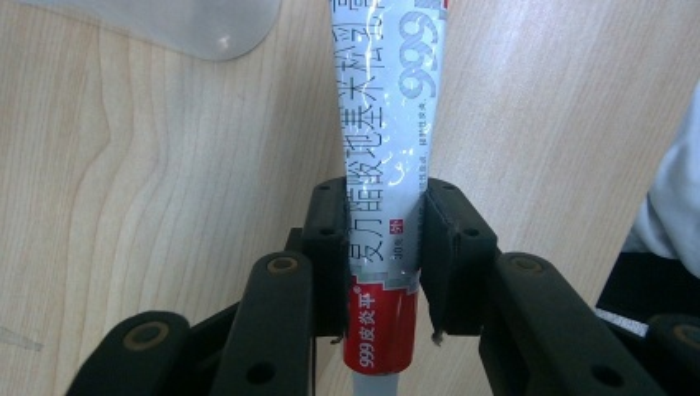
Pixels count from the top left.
(1) Is pixel (x=108, y=136) nearer to the camera than the silver ointment tube at pixel (x=388, y=124), or the other way round? Answer in a sentence.
Solution: The silver ointment tube at pixel (x=388, y=124) and pixel (x=108, y=136) differ in depth, and the closer of them is the silver ointment tube at pixel (x=388, y=124).
(2) Quick one: depth of pixel (x=179, y=139)? Answer in a sentence.
Solution: The estimated depth of pixel (x=179, y=139) from the camera is 16.7 centimetres.
(3) How far does pixel (x=18, y=131) lie from the point of view of this shot? Tell me briefly.
Solution: The distance from the camera to pixel (x=18, y=131) is 17.1 centimetres.
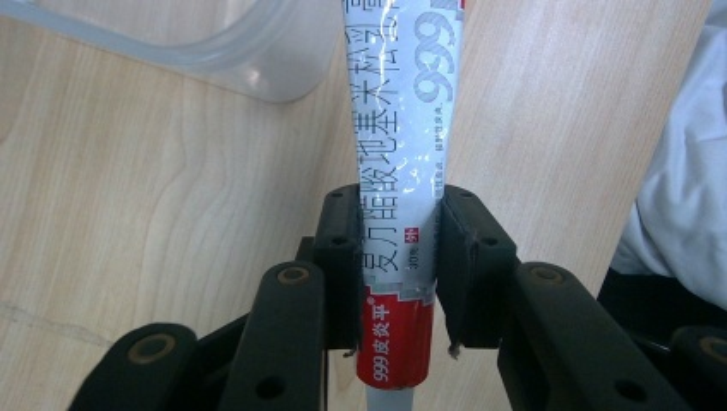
(4) Is the tube at pixel (x=403, y=180) nearer to the camera than pixel (x=204, y=202), or the other way round? Answer in a sentence.
Solution: Pixel (x=204, y=202) and the tube at pixel (x=403, y=180) differ in depth, and the closer of them is the tube at pixel (x=403, y=180).
(5) Quick one: depth of pixel (x=362, y=363)? Answer in a sentence.
Solution: The estimated depth of pixel (x=362, y=363) from the camera is 10.1 centimetres.
(6) How far does pixel (x=225, y=334) lie from the point of view of this shot? Tell me briefly.
Solution: The distance from the camera to pixel (x=225, y=334) is 6.9 centimetres.
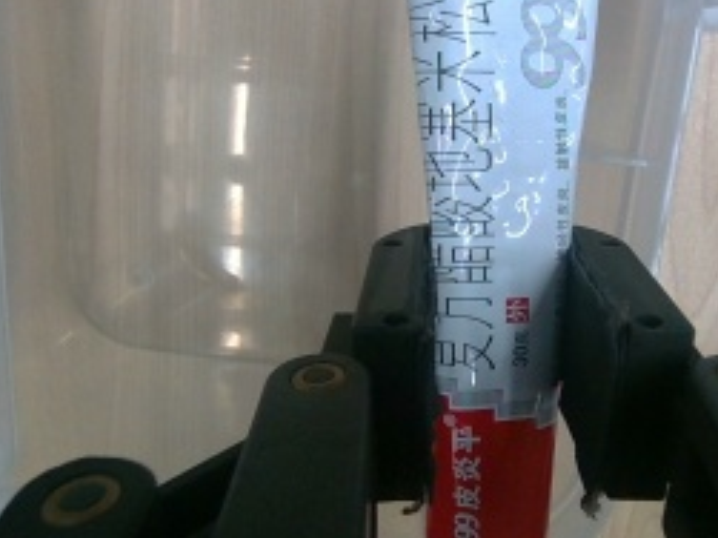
(7) Is pixel (x=499, y=313) nearer to the camera than pixel (x=213, y=419), or the other way round? Answer in a sentence.
Solution: Pixel (x=213, y=419) and pixel (x=499, y=313) differ in depth, and the closer of them is pixel (x=499, y=313).
(8) Quick one: depth of the tube at pixel (x=504, y=273)? Answer in a sentence.
Solution: The estimated depth of the tube at pixel (x=504, y=273) from the camera is 8.8 centimetres.
(9) How far does pixel (x=207, y=50) lie from the point of view of this shot? Tell me briefly.
Solution: The distance from the camera to pixel (x=207, y=50) is 21.9 centimetres.
